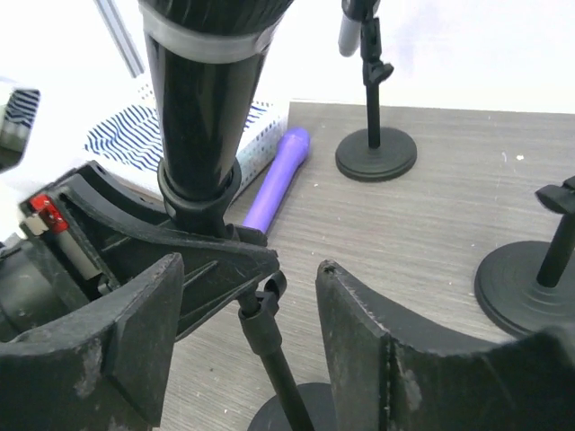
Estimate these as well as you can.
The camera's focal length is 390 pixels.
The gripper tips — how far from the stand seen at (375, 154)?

Roughly 44.3 cm.

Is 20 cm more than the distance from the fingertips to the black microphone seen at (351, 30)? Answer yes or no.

no

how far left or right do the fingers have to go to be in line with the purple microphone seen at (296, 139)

6.3 cm to the right to line up with the purple microphone seen at (296, 139).

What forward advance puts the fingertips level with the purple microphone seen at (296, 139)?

Roughly 37.0 cm ahead of the tips.

